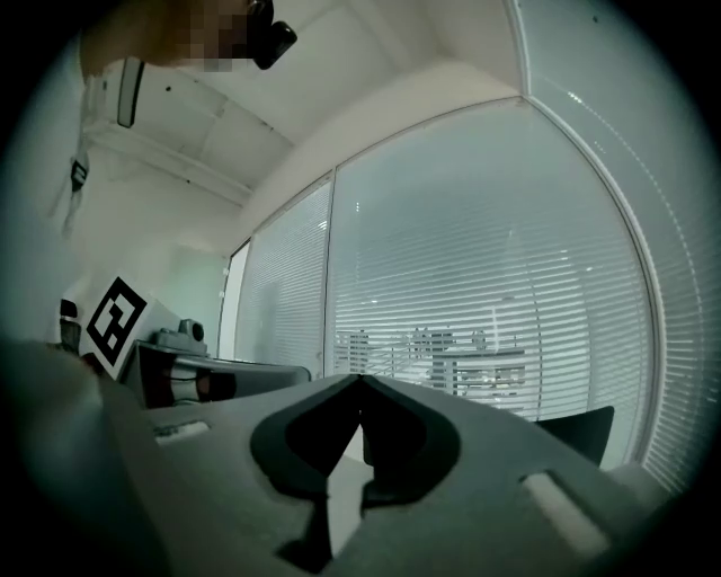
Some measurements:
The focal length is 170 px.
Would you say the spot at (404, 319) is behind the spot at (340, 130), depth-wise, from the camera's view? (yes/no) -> no
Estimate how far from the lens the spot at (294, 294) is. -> 875 mm
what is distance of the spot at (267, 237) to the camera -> 1278 mm
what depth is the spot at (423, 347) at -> 462 mm
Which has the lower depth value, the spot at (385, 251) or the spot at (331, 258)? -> the spot at (385, 251)
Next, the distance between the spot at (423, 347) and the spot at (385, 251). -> 349 mm
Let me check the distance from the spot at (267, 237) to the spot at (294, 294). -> 740 mm
